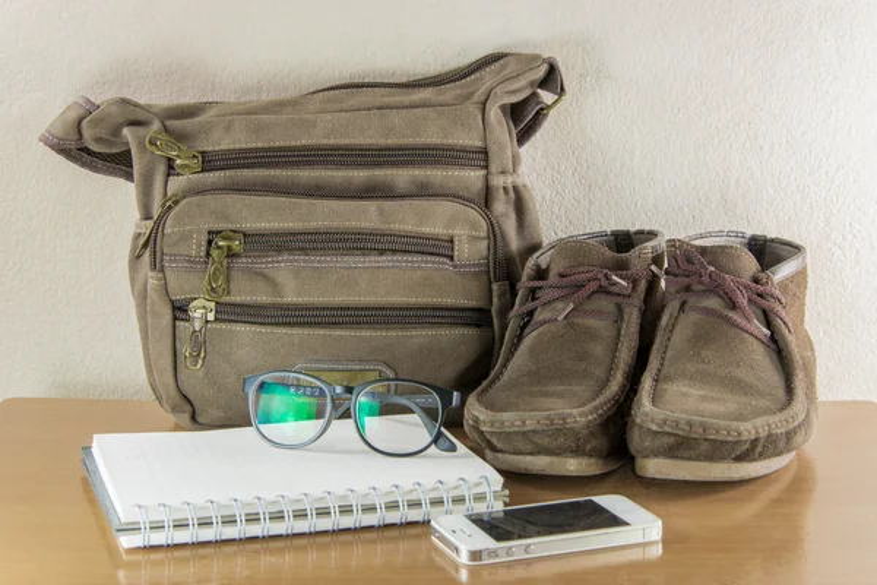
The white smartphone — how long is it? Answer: About 12.0 cm.
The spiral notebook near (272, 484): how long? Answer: Maybe 22.6 cm.
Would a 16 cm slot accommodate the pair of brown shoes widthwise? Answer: No.
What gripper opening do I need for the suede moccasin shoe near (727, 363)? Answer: roughly 10.0 cm
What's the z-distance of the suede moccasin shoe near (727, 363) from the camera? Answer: Depth: 100.3 cm.
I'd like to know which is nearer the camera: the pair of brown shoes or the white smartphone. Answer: Going with the white smartphone.
